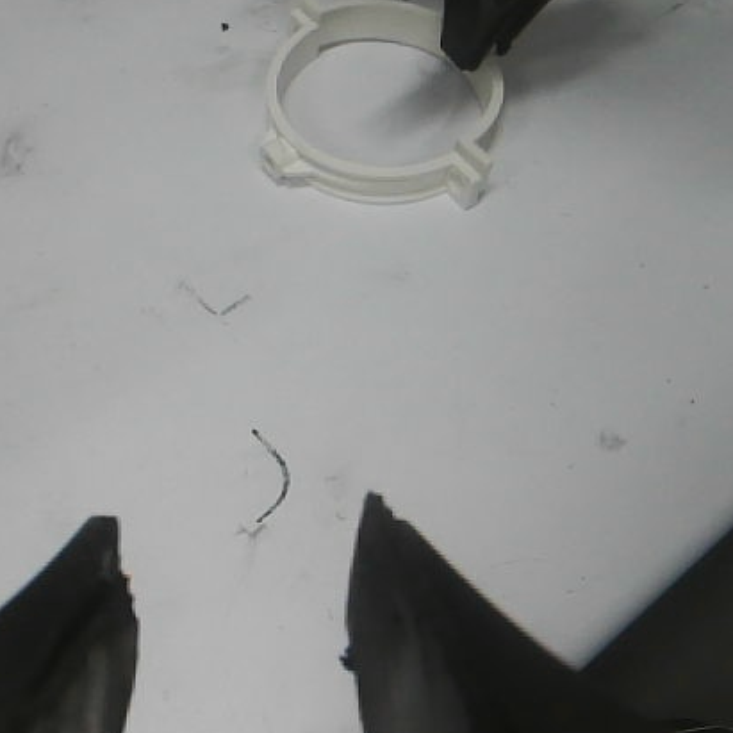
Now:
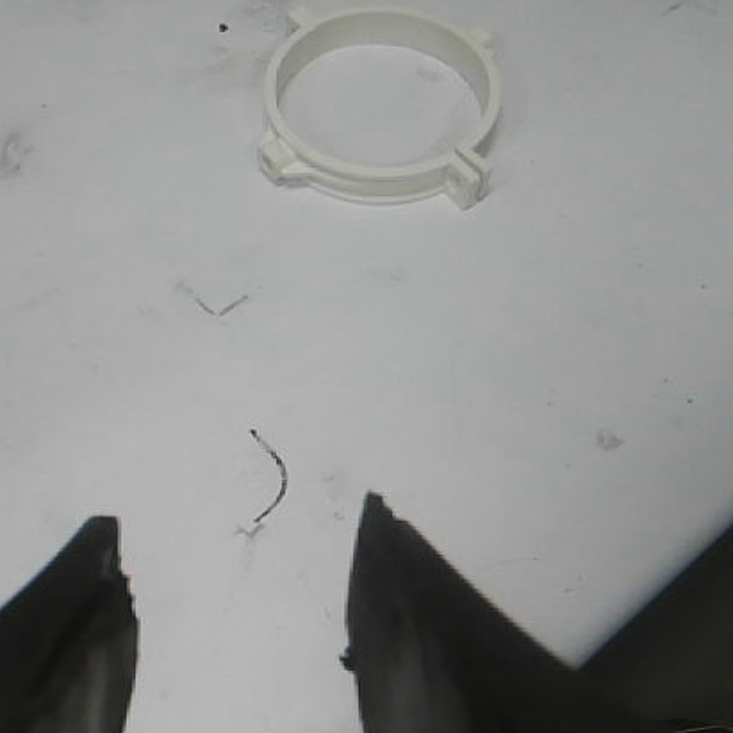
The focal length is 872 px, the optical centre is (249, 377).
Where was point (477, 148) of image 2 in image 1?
[478, 142]
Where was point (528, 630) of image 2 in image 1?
[530, 631]
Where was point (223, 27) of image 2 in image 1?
[225, 26]
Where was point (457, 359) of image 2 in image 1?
[459, 359]
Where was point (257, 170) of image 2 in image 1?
[259, 169]
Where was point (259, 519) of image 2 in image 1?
[261, 519]
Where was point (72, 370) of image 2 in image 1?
[73, 369]
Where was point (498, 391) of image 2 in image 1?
[500, 391]
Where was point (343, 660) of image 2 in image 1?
[343, 660]
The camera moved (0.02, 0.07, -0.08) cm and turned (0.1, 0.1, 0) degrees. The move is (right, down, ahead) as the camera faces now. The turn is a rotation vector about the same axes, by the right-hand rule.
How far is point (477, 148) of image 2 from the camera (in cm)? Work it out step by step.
Match in image 1: (478, 142)
Lens distortion: small
Corrected for the turn = (478, 142) rotated by (-0.1, -0.1, 0) degrees = (476, 144)
Disparity in y = 144 - 148 = -4 px, too small to triangulate
Estimated depth ≈ 44.9 cm
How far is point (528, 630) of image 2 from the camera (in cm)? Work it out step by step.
Match in image 1: (530, 631)
Lens distortion: small
Corrected for the turn = (530, 631) rotated by (-0.1, -0.1, 0) degrees = (528, 633)
Disparity in y = 633 - 630 = 3 px, too small to triangulate
Estimated depth ≈ 33.0 cm
